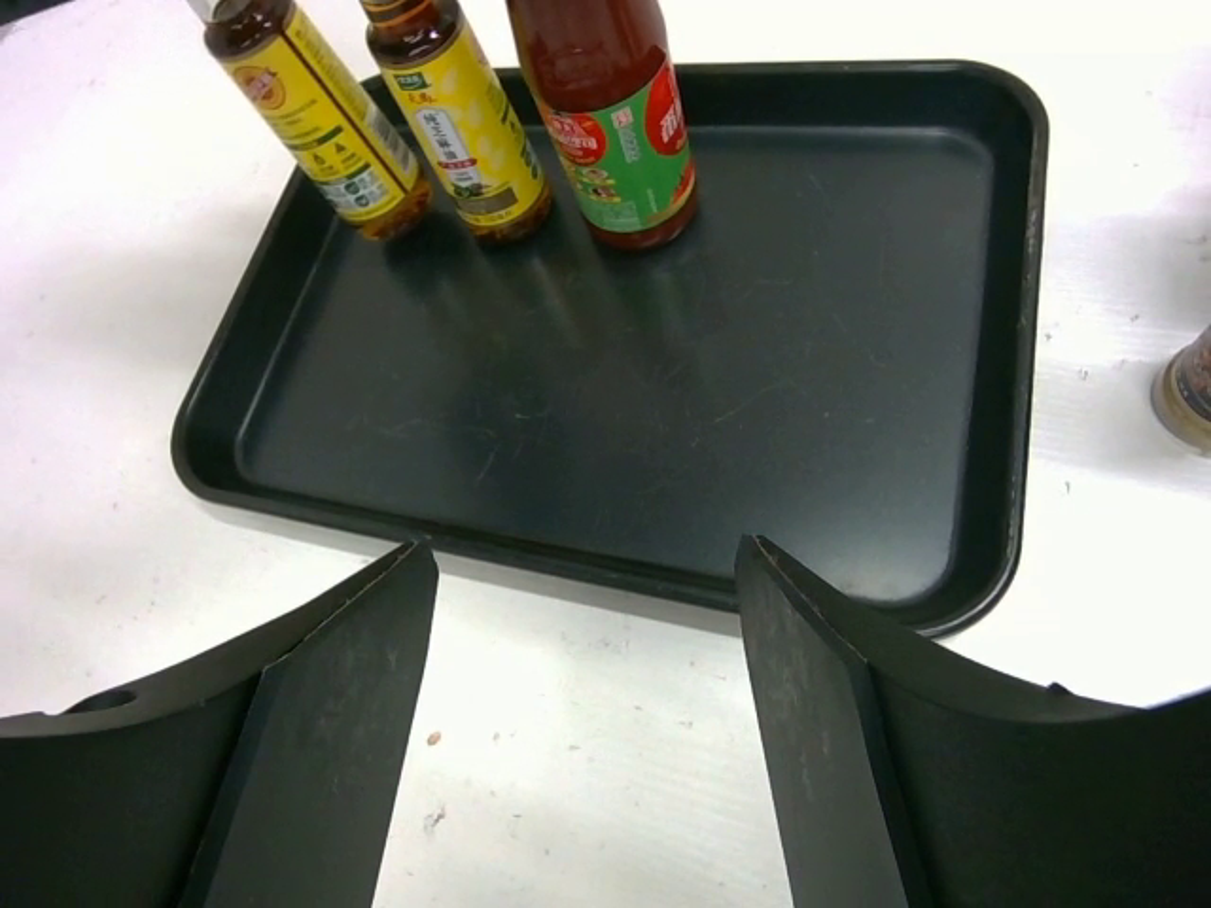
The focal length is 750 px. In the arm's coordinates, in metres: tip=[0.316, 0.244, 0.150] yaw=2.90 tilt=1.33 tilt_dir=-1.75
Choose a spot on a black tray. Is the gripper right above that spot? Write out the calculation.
Black tray: at (801, 377)
Spot straight below the gripper: (688, 667)
Offset right in the picture ≈ 0.051 m
Offset up in the picture ≈ 0.108 m
Picture right, in the arm's axes = (cos(yaw), sin(yaw)) = (cos(2.90), sin(2.90)) = (-0.971, 0.239)
Picture up, in the arm's axes = (-sin(yaw), cos(yaw)) = (-0.239, -0.971)
Move = offset right · picture right + offset up · picture up = 0.051 · (-0.971, 0.239) + 0.108 · (-0.239, -0.971) = (-0.075, -0.093) m
Goal = tip + move = (0.316, 0.244) + (-0.075, -0.093) = (0.241, 0.151) m
Length of the move = √((-0.075)² + (-0.093)²) = 0.119 m
Lined up (within 0.02 m)? 0.119 ≥ 0.02, so no
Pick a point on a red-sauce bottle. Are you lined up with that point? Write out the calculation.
Red-sauce bottle: at (595, 55)
Spot straight below the gripper: (688, 667)
Offset right in the picture ≈ -0.004 m
Offset up in the picture ≈ 0.178 m
Picture right, in the arm's axes = (cos(yaw), sin(yaw)) = (cos(2.90), sin(2.90)) = (-0.971, 0.239)
Picture up, in the arm's axes = (-sin(yaw), cos(yaw)) = (-0.239, -0.971)
Move = offset right · picture right + offset up · picture up = -0.004 · (-0.971, 0.239) + 0.178 · (-0.239, -0.971) = (-0.039, -0.174) m
Goal = tip + move = (0.316, 0.244) + (-0.039, -0.174) = (0.277, 0.070) m
Length of the move = √((-0.039)² + (-0.174)²) = 0.178 m
Lined up (within 0.02 m)? 0.178 ≥ 0.02, so no
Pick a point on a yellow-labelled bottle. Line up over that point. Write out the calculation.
Yellow-labelled bottle: at (343, 142)
Spot straight below the gripper: (688, 667)
Offset right in the picture ≈ -0.128 m
Offset up in the picture ≈ 0.217 m
Picture right, in the arm's axes = (cos(yaw), sin(yaw)) = (cos(2.90), sin(2.90)) = (-0.971, 0.239)
Picture up, in the arm's axes = (-sin(yaw), cos(yaw)) = (-0.239, -0.971)
Move = offset right · picture right + offset up · picture up = -0.128 · (-0.971, 0.239) + 0.217 · (-0.239, -0.971) = (0.072, -0.241) m
Goal = tip + move = (0.316, 0.244) + (0.072, -0.241) = (0.388, 0.003) m
Length of the move = √(0.072² + (-0.241)²) = 0.252 m
Lined up before the move (within 0.02 m)? 0.252 ≥ 0.02, so no
